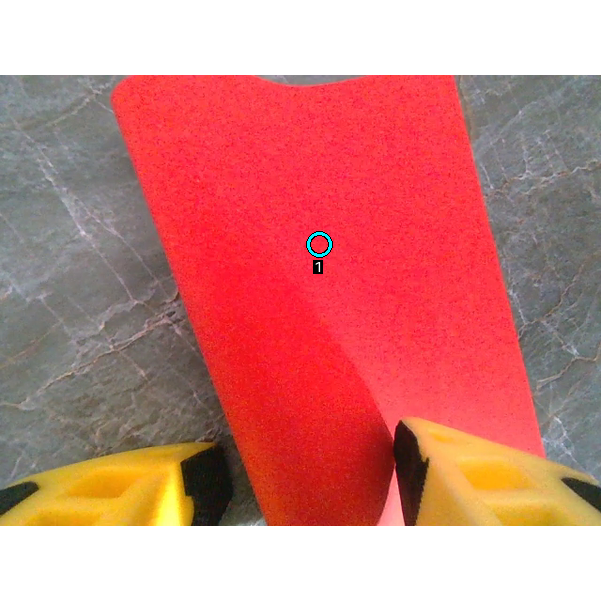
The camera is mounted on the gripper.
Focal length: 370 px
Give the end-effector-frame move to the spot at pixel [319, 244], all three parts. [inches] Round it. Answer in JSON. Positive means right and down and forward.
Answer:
{"right_in": 0, "down_in": -2, "forward_in": 1}
